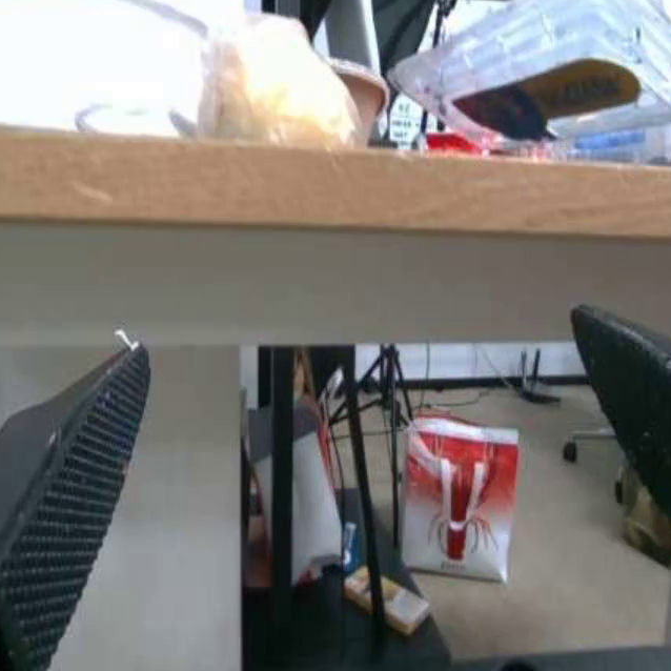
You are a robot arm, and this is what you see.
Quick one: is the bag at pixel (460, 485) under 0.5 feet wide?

no

